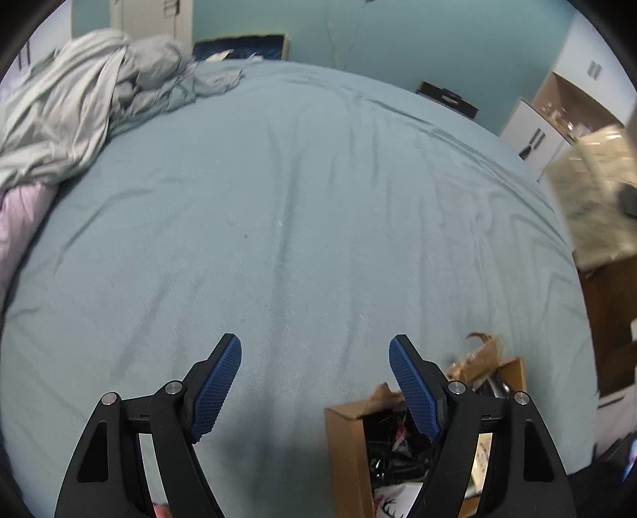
How far does the surface at <196, 199> sit from the surface at <312, 343>? Roughly is fine. Answer: Around 216 millimeters.
How far does the surface at <395, 214> sit from the surface at <125, 375>? Roughly is fine. Answer: Around 364 millimeters.
How far does the surface at <518, 256> sit from the surface at <196, 405>? Roughly is fine. Answer: Around 489 millimeters.
